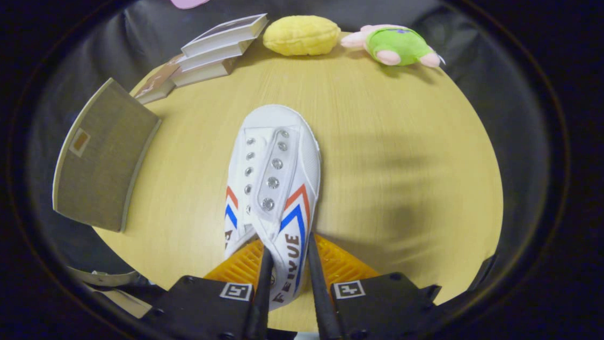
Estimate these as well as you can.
3D dist the point at (344, 112) to the point at (293, 46)	20 cm
the point at (293, 46) depth value	26 cm
which farther the point at (178, 261) vs the point at (403, 84)	the point at (403, 84)
sensor-to-point at (288, 82) distance	27 cm
the point at (344, 112) depth value	23 cm
